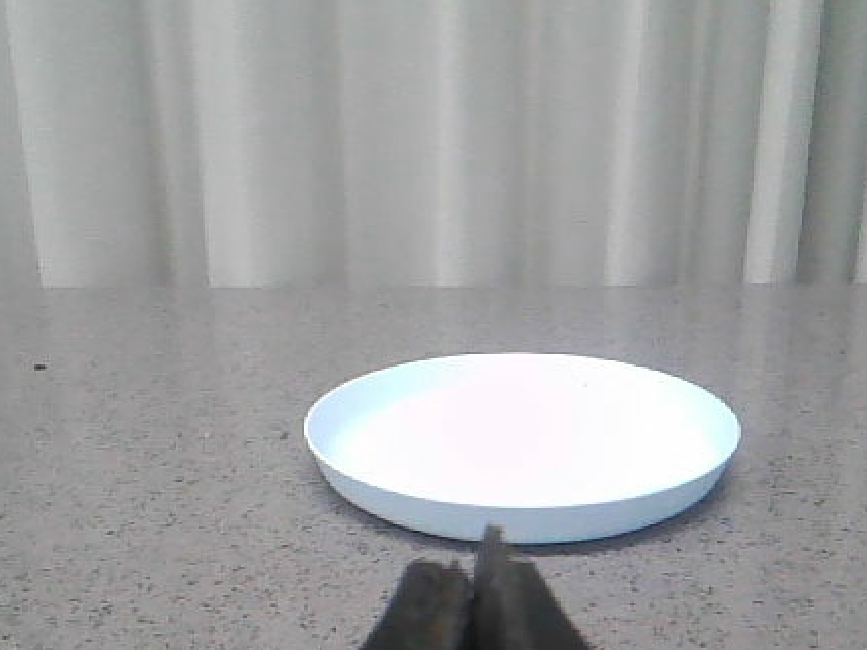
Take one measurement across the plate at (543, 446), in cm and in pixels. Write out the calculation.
Actual size ≈ 17.4 cm
Edge pixels: (310, 448), (734, 448)
Size in the image = 734 − 310 = 424 px
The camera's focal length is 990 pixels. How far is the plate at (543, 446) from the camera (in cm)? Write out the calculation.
Distance from the camera = focal length × actual size / size in the image = 990 × 17.4 / 424 = 40.6 cm
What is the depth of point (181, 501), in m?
0.397
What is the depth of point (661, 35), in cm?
70.8
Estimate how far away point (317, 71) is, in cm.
72.0
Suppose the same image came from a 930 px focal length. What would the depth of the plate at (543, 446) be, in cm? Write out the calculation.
Distance from the camera = focal length × actual size / size in the image = 930 × 17.4 / 424 = 38.2 cm
